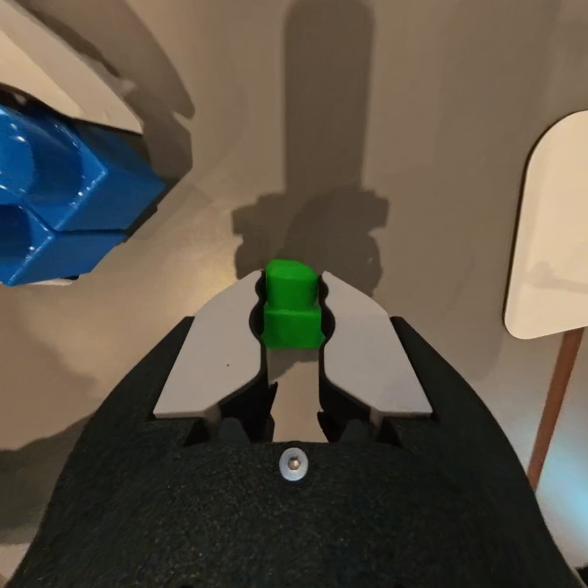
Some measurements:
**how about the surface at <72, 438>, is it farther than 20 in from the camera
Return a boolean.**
False

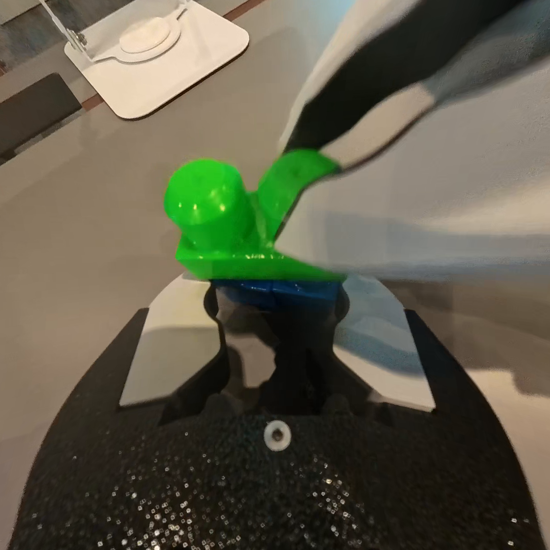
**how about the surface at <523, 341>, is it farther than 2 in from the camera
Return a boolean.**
True

